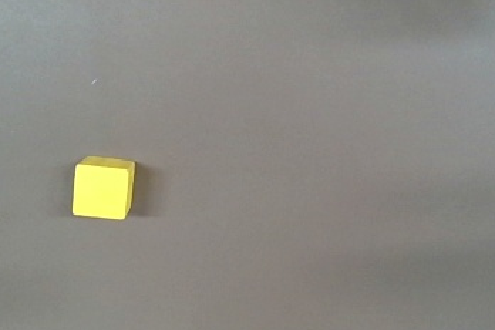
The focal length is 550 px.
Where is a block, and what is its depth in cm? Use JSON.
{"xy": [103, 188], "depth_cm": 51.8}
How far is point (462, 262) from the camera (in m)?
0.592
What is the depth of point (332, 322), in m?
0.604
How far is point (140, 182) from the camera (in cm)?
56.6
